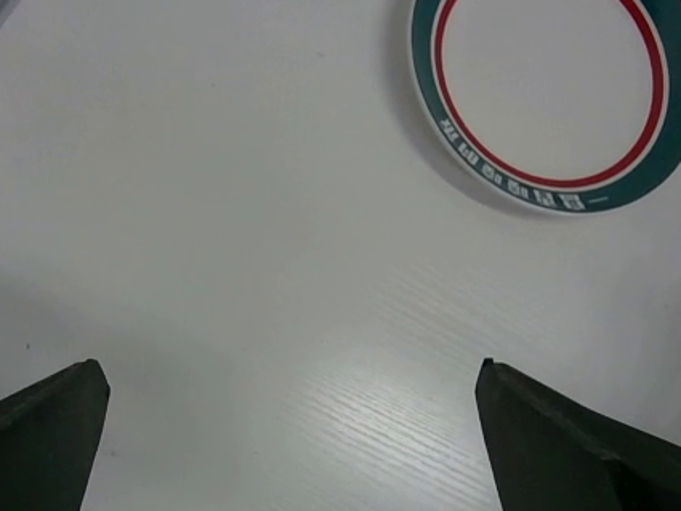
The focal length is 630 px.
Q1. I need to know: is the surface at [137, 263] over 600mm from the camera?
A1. No.

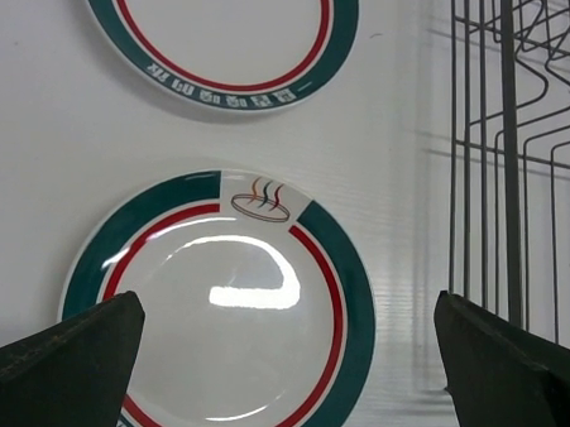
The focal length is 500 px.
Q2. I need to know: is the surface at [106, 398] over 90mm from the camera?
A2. Yes.

